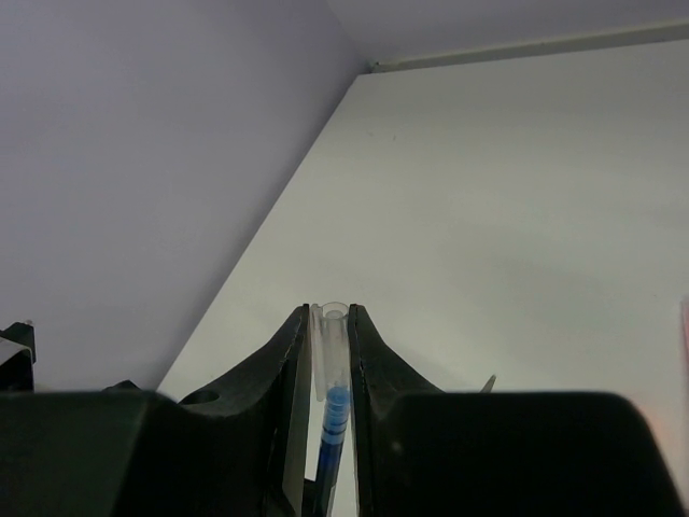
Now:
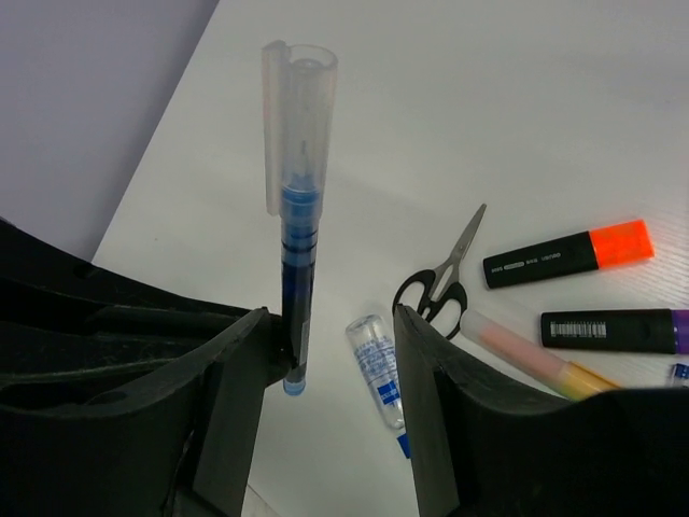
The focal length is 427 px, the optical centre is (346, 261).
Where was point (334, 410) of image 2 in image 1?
out of view
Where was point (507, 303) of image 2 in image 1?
hidden
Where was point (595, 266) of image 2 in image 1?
hidden
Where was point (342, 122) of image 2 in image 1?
[372, 296]
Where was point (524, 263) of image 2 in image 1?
hidden
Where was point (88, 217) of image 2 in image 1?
[155, 361]
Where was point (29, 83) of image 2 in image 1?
[131, 255]
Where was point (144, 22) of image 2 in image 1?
[225, 208]
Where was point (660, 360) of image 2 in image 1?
out of view
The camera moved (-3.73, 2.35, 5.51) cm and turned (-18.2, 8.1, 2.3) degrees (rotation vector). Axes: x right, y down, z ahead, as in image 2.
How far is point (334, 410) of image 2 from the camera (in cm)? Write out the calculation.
Same point in image 1: out of view, so can't triangulate
Estimated depth ≈ 35.8 cm
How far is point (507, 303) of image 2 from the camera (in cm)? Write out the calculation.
Same point in image 1: hidden, so can't triangulate
Estimated depth ≈ 31.1 cm
